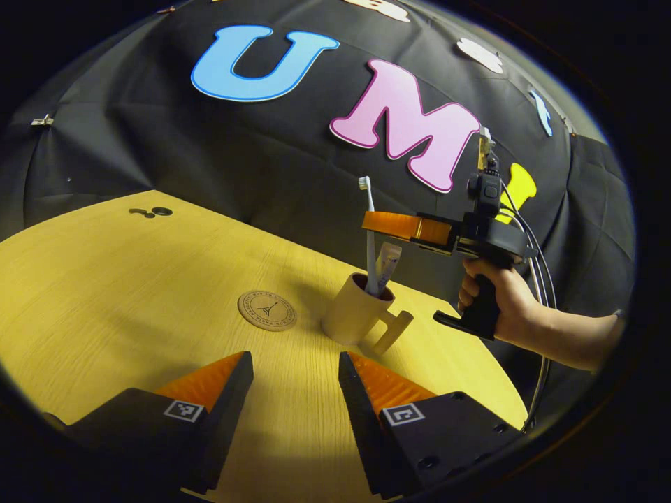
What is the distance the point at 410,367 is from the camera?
11.80 inches

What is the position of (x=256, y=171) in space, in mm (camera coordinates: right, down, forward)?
(-179, -217, 473)

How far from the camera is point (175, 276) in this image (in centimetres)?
24.4

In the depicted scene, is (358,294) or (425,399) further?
(358,294)

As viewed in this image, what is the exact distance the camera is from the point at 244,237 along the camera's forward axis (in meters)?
0.483

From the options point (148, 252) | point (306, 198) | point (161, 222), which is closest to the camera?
point (148, 252)

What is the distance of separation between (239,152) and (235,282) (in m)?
0.349

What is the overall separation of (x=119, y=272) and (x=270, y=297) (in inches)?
8.83

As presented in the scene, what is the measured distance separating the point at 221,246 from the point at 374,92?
1.686ft

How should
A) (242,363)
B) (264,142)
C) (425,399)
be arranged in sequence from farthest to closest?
(264,142)
(242,363)
(425,399)

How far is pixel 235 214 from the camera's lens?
547 millimetres

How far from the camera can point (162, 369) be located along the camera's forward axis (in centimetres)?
12.3

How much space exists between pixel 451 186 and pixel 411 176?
0.413ft

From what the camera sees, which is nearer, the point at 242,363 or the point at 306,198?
the point at 242,363

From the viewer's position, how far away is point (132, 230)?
271 millimetres

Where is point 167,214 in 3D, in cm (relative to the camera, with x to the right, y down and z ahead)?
(-36.9, -9.7, 38.9)

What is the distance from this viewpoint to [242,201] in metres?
0.523

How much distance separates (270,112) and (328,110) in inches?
5.00

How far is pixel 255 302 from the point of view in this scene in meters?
0.284

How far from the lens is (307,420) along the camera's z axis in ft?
0.495

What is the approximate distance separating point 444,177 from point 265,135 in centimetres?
44.9

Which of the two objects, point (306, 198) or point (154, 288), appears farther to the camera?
point (306, 198)

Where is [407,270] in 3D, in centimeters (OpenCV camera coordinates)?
(22.5, 6.5, 66.4)
